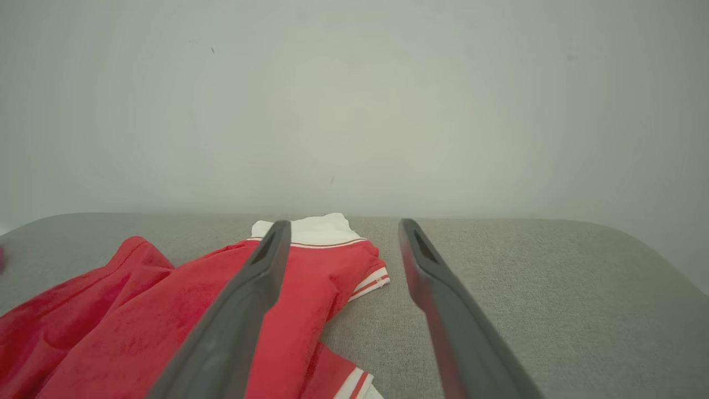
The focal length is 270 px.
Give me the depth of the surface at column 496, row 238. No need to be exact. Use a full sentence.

Seen from the camera, the surface at column 496, row 238 lies at a depth of 0.32 m.

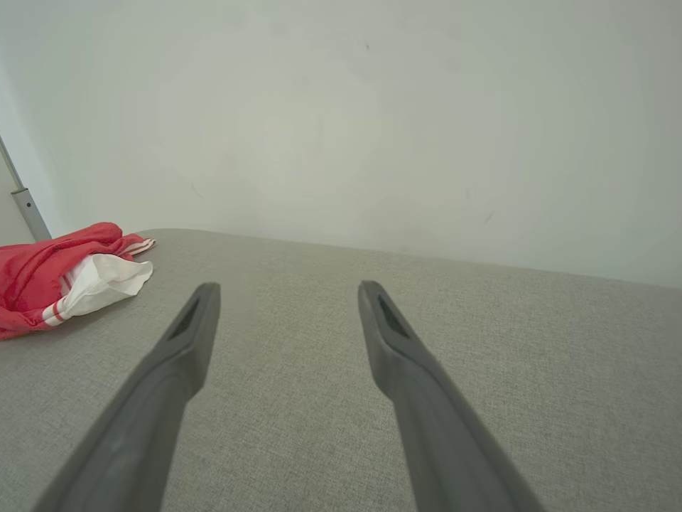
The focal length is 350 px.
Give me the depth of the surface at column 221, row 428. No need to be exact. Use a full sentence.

Seen from the camera, the surface at column 221, row 428 lies at a depth of 0.22 m.

